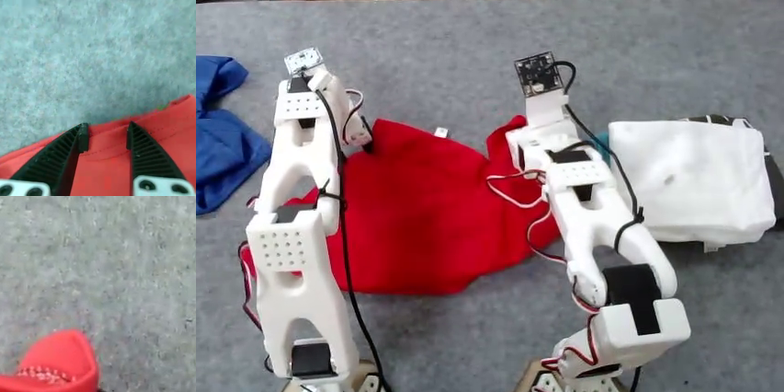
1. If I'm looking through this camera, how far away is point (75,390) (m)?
0.126 m
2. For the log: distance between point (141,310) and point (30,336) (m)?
0.043 m
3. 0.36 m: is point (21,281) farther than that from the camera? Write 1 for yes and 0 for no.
0
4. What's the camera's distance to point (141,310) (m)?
0.175 m
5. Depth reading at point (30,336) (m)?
0.169 m
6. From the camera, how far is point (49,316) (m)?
0.172 m
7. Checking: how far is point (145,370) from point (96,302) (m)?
0.032 m
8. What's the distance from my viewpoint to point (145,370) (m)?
0.167 m
